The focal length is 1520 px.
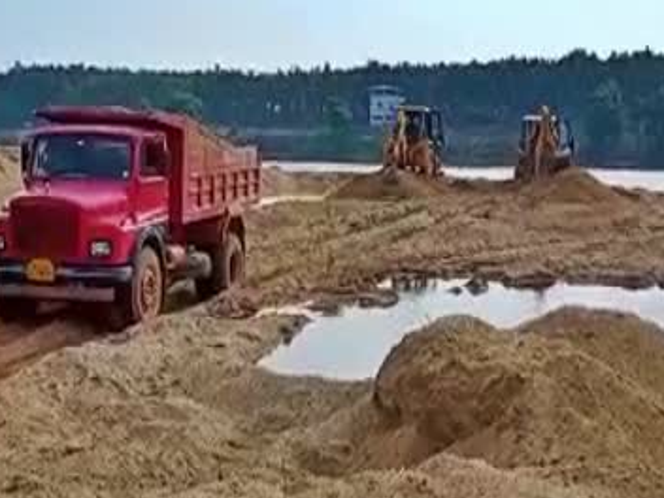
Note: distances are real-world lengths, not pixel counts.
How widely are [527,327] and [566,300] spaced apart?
387 inches

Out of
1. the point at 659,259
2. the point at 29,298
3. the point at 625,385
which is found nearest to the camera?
the point at 625,385

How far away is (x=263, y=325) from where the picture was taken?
19466 mm

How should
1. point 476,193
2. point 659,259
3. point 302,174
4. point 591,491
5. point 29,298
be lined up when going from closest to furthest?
point 591,491 < point 29,298 < point 659,259 < point 476,193 < point 302,174

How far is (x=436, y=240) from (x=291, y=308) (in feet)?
39.8

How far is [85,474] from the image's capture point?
10.9 meters

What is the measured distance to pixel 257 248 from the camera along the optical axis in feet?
101

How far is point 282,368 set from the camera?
1681 cm

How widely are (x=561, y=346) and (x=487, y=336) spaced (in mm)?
697

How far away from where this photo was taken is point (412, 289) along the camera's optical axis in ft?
84.2

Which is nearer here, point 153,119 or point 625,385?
point 625,385

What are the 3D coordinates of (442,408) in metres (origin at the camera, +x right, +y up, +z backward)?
(0.88, -1.27, -12.21)

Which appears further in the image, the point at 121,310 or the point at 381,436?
the point at 121,310

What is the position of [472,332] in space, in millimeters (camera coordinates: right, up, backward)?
(1220, -729, -13291)

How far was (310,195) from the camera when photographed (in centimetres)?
5139

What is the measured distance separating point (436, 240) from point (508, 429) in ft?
72.8

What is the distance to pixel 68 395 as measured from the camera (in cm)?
1380

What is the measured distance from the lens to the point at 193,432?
12546 mm

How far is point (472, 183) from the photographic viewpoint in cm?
5136

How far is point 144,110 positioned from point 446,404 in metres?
9.51

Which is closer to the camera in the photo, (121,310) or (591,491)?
(591,491)

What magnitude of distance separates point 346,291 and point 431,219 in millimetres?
14010

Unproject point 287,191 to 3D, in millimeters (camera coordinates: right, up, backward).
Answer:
(-1558, 2020, -53361)
